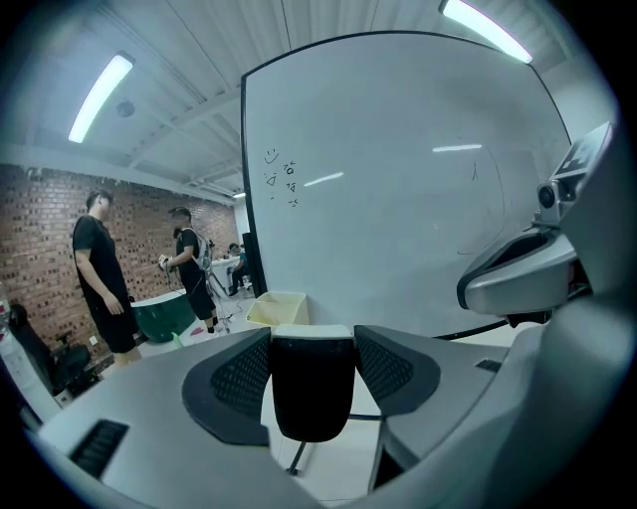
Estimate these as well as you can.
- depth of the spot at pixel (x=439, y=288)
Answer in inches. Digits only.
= 11
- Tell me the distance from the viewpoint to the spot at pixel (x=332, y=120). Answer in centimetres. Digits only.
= 27
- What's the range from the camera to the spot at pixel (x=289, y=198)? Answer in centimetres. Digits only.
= 33
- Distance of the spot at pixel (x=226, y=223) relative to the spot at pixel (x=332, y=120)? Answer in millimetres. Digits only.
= 4687
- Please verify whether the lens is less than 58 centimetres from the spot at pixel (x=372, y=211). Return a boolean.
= True
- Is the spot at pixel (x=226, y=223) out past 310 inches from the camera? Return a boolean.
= False
